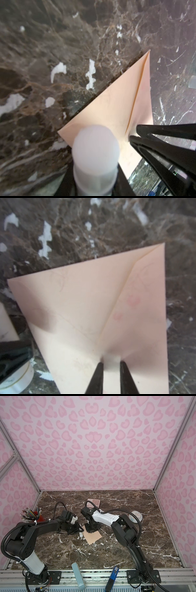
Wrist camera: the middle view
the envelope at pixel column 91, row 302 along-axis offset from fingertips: 0.7 cm.
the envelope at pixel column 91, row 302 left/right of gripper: Left.
